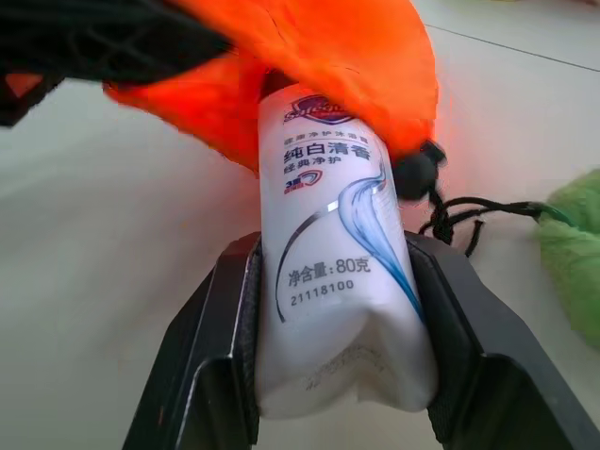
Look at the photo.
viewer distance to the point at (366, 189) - 7.8 cm
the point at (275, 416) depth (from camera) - 6.7 cm
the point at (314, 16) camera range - 10.3 cm
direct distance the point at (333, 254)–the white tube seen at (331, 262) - 0.2 cm
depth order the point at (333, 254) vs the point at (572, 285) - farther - the point at (572, 285)
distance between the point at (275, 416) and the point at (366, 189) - 4.8 cm
